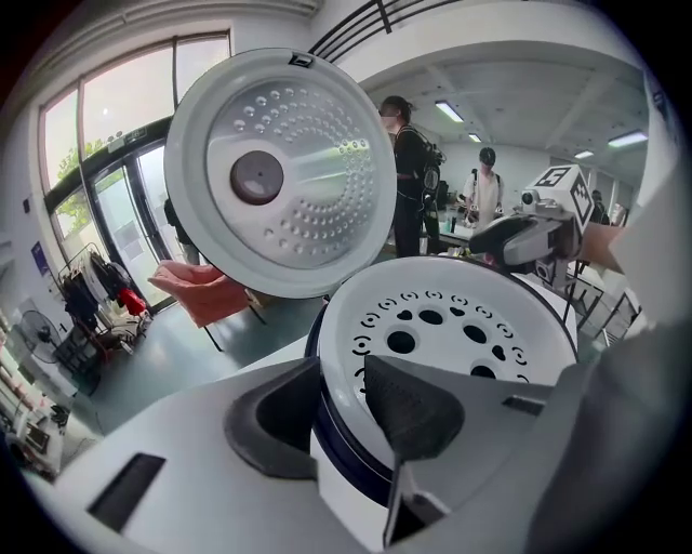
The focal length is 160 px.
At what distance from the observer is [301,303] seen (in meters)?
1.69

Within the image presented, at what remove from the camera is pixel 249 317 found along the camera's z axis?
1.57 metres

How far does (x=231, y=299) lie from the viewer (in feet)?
3.95

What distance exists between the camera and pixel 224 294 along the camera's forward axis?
113.5cm

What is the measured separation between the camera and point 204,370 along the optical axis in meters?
1.05

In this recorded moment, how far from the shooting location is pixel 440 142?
3.85 meters

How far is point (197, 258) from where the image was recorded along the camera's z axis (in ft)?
5.42

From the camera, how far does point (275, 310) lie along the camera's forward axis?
1633 mm
